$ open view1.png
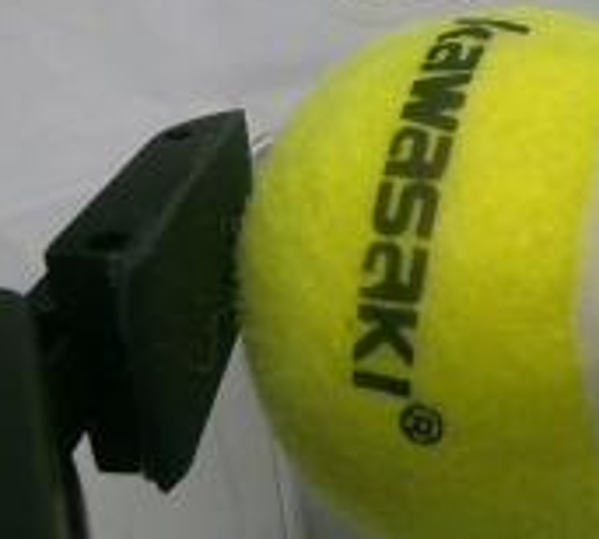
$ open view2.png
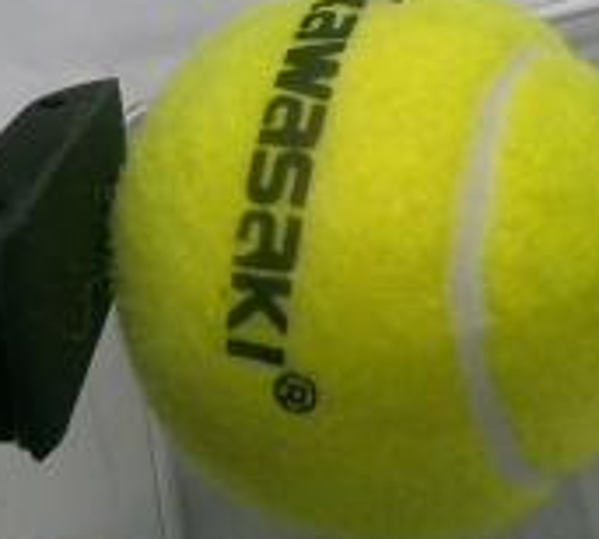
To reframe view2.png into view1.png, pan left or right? left
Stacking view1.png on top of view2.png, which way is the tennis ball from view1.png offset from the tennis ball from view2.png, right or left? right
